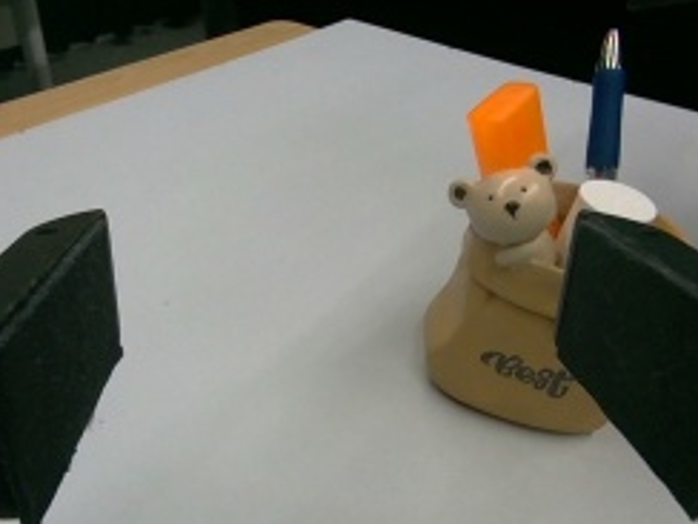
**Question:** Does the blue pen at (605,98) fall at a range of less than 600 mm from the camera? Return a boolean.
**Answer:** True

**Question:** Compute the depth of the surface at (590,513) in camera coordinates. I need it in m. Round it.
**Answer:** 0.23 m.

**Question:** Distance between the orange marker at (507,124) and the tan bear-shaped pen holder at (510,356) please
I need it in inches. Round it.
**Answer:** 3 in.

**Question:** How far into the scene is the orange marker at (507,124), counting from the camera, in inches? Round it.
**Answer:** 9 in.

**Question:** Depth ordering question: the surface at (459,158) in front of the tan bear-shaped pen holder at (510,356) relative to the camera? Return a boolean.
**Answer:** False

